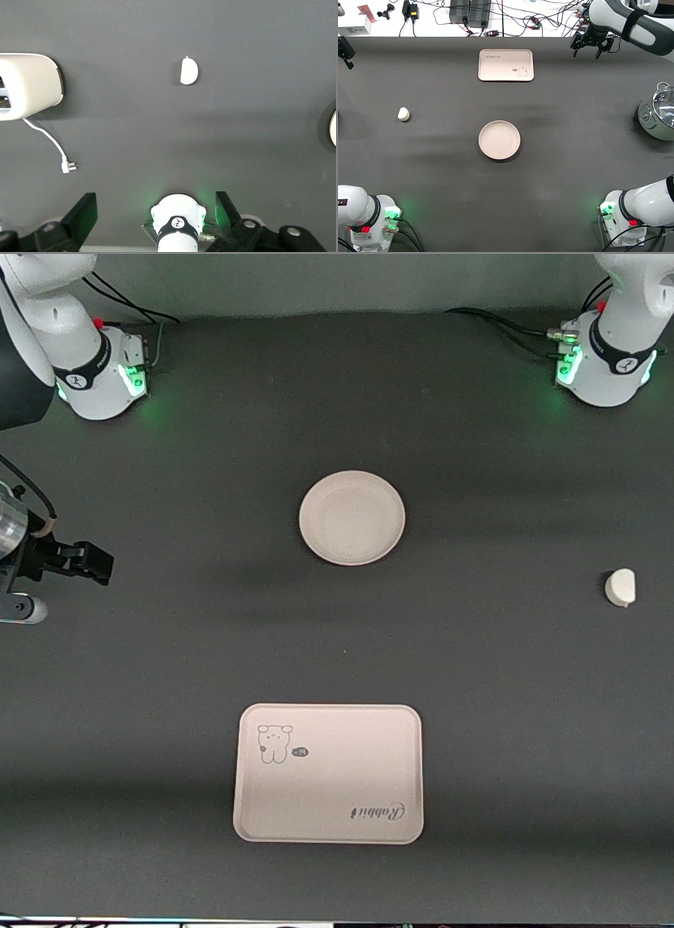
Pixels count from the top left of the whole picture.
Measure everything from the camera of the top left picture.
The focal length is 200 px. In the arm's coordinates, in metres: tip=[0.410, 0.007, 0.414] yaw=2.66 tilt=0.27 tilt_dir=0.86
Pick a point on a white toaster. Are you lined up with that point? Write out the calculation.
White toaster: pixel (29, 84)
Spot straight below the gripper: (174, 97)
Offset right in the image ≈ -0.303 m
Offset up in the image ≈ 0.059 m
Image right, in the arm's axes = (cos(yaw), sin(yaw)) = (cos(2.66), sin(2.66)) = (-0.886, 0.463)
Image up, in the arm's axes = (-sin(yaw), cos(yaw)) = (-0.463, -0.886)
Move = offset right × image right + offset up × image up = -0.303 × (-0.886, 0.463) + 0.059 × (-0.463, -0.886) = (0.241, -0.193) m
Target = tip + move = (0.410, 0.007) + (0.241, -0.193) = (0.651, -0.186) m
Length of the move = √(0.241² + (-0.193)²) = 0.309 m
Lined up (within 0.02 m)? 0.309 ≥ 0.02, so no
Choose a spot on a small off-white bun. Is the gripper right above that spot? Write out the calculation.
Small off-white bun: pixel (188, 71)
Spot straight below the gripper: (174, 97)
Offset right in the image ≈ 0.034 m
Offset up in the image ≈ 0.073 m
Image right, in the arm's axes = (cos(yaw), sin(yaw)) = (cos(2.66), sin(2.66)) = (-0.886, 0.463)
Image up, in the arm's axes = (-sin(yaw), cos(yaw)) = (-0.463, -0.886)
Move = offset right × image right + offset up × image up = 0.034 × (-0.886, 0.463) + 0.073 × (-0.463, -0.886) = (-0.064, -0.049) m
Target = tip + move = (0.410, 0.007) + (-0.064, -0.049) = (0.346, -0.042) m
Length of the move = √((-0.064)² + (-0.049)²) = 0.081 m
Lined up (within 0.02 m)? 0.081 ≥ 0.02, so no
